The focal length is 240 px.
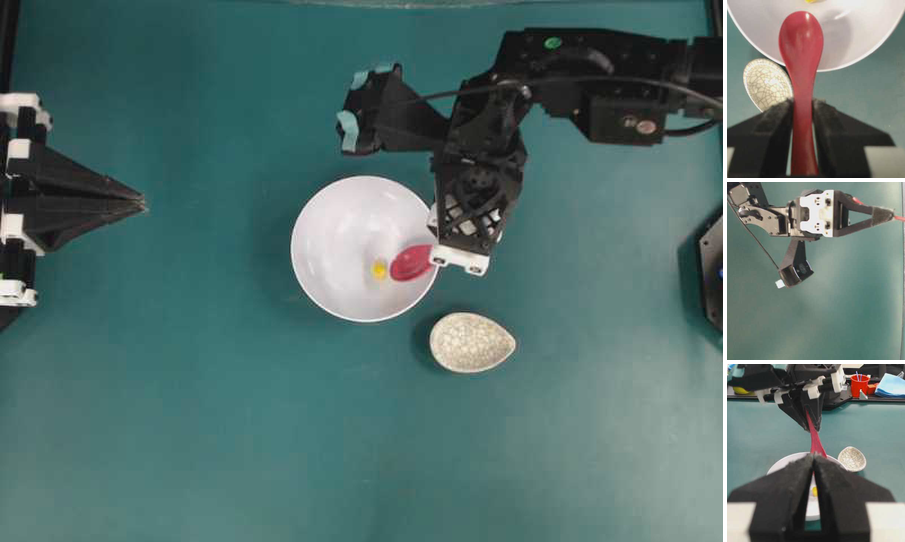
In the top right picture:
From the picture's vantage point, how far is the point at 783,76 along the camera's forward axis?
10.67 inches

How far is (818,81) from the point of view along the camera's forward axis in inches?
11.07

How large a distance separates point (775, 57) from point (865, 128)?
0.438 ft

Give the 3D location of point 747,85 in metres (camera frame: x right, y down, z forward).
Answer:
(-0.081, -0.005, 0.282)

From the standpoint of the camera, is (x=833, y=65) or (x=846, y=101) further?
(x=846, y=101)

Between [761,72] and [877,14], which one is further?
[761,72]

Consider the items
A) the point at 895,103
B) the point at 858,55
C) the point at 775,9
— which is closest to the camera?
the point at 858,55

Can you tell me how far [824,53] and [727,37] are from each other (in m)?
0.15

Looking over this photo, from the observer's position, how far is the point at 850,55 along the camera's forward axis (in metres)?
0.20

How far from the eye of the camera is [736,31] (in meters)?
0.29

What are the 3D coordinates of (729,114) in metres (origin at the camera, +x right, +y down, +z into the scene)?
(-0.126, 0.037, 0.348)

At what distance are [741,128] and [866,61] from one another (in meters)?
0.18

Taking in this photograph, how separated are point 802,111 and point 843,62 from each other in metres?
0.06

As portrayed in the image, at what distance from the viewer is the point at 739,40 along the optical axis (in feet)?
0.95

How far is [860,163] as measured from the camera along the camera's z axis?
7.3 centimetres

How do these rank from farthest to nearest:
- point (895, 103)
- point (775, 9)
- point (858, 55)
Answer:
1. point (895, 103)
2. point (775, 9)
3. point (858, 55)

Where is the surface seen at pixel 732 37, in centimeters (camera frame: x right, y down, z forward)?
(-10.3, -6.3, 29.2)

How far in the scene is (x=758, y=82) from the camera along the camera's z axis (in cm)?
28.5

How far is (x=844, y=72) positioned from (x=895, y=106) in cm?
6.6

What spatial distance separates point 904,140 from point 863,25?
148 millimetres

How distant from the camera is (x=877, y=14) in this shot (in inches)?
7.51

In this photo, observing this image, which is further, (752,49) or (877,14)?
(752,49)

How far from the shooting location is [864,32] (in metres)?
0.20
